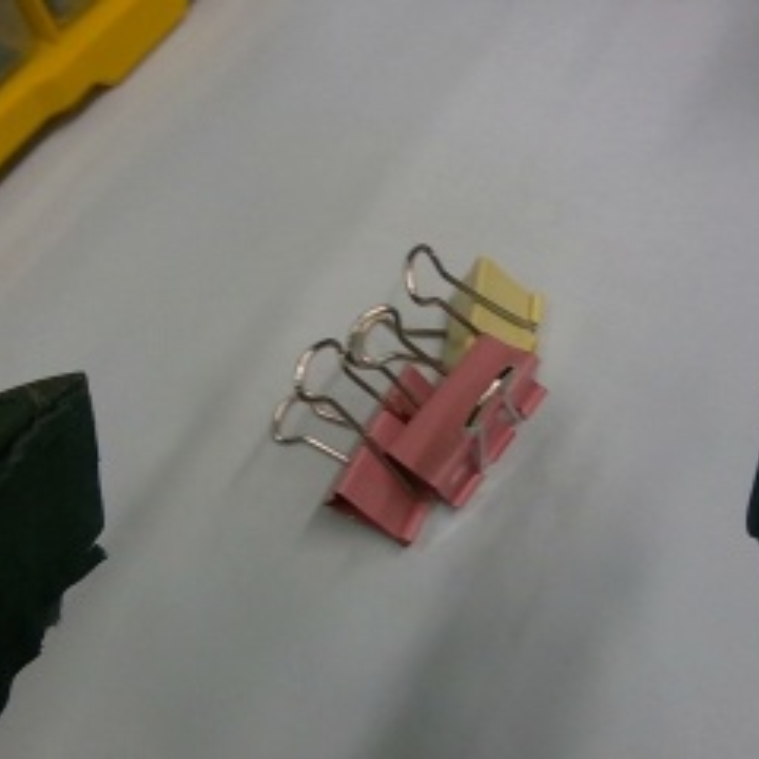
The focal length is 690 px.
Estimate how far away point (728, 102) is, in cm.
25.8
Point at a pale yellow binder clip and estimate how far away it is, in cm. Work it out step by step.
Position in the image: (491, 308)
Opposite edges: (422, 305), (542, 305)
Size in the image = 542 - 422 = 120 px
Physical size ≈ 3.7 cm
Distance = focal length · physical size / size in the image = 690 · 3.7 / 120 = 21.3 cm
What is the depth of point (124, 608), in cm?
18.7
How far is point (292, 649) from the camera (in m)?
0.180
